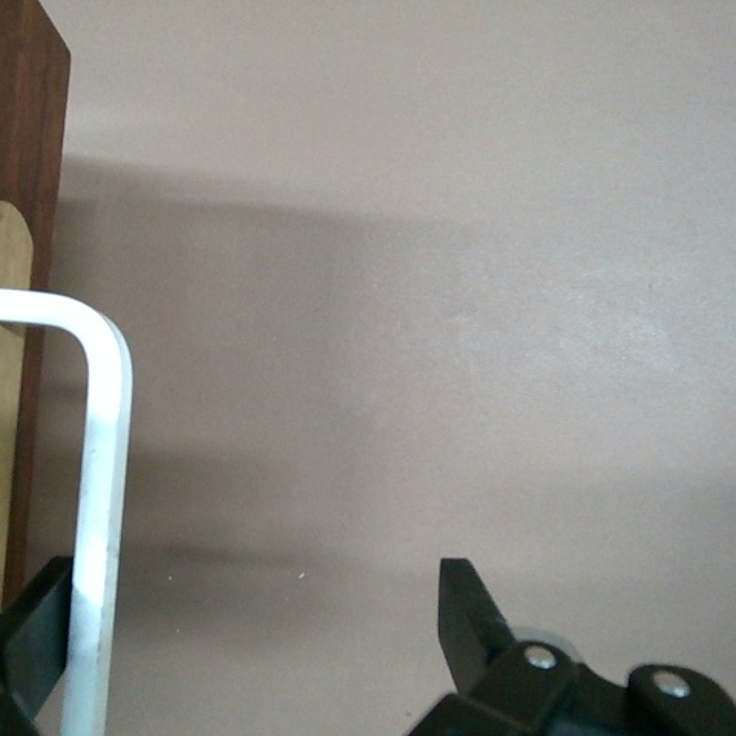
Relative to the TCP, is the handle at (100,508) off to the right? True or false?
false
From the wrist camera's point of view, how high or low is the handle at (100,508) relative to the gripper's aim in centimetres? Answer in a sentence.
Move 3.4 centimeters up.
